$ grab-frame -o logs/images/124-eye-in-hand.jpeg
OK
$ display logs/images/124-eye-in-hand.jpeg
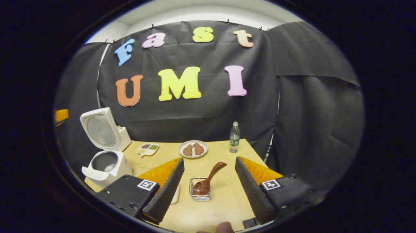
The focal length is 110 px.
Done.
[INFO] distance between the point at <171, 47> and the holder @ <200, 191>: 1146 mm
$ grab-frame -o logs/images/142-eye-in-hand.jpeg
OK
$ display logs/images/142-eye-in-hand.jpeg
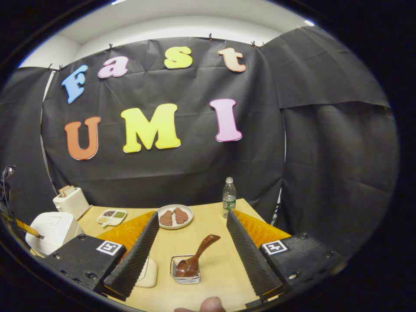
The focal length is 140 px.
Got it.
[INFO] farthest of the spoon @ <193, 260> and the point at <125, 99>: the point at <125, 99>
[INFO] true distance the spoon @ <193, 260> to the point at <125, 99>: 982 mm
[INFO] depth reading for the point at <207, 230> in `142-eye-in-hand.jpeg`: 515 mm
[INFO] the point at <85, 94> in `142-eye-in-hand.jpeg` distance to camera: 580 mm
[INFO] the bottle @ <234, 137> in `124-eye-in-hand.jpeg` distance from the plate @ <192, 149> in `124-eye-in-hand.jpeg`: 290 mm
